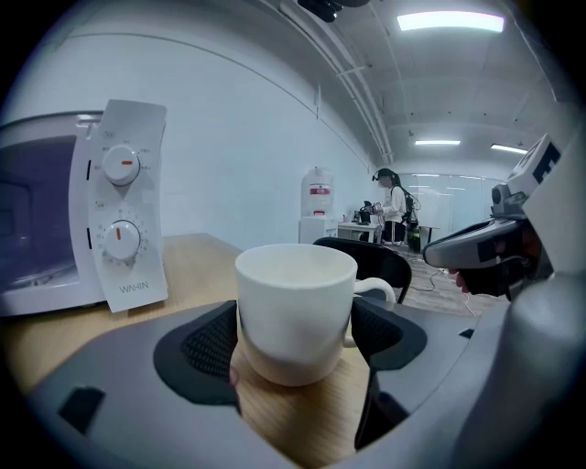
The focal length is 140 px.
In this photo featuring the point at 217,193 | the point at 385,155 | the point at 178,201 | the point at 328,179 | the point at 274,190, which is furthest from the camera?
the point at 385,155

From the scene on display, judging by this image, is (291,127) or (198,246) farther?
(291,127)

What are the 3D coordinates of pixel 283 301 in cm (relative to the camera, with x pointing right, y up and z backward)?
(-0.4, -2.8, -5.4)

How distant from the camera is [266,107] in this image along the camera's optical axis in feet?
2.983

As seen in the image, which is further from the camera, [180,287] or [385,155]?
[385,155]

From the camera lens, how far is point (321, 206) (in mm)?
1282

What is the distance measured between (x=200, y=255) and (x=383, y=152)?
4.753 metres

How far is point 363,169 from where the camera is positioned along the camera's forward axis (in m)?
2.990

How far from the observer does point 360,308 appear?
0.069m

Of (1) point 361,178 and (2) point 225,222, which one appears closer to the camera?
(2) point 225,222

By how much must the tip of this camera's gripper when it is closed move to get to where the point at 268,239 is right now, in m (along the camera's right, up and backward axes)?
(-0.216, 0.007, -1.005)

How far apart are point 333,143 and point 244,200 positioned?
1668mm

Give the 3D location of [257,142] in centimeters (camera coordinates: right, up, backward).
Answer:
(-27.6, 69.2, -91.8)

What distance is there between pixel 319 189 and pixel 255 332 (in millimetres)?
1298

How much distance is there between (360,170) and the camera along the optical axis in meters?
2.768

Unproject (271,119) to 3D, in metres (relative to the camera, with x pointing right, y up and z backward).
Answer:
(-0.192, 0.968, -0.967)

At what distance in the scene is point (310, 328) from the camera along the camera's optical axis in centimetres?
5.6

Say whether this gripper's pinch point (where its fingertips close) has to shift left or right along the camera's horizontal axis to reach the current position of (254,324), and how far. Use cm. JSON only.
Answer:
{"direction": "left", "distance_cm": 2.8}

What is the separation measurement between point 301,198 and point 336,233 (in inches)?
19.78

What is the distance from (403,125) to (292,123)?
13.009 ft

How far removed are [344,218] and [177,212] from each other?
2.045 m

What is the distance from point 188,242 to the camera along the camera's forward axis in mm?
494

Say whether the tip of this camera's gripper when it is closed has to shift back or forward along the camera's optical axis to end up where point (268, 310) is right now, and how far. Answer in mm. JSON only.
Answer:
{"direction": "back", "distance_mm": 54}

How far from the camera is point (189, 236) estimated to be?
1.994 ft

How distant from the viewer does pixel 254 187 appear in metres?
0.958

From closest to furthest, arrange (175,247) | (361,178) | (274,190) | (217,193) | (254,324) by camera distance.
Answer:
(254,324) → (175,247) → (217,193) → (274,190) → (361,178)

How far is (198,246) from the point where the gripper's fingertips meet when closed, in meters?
0.479
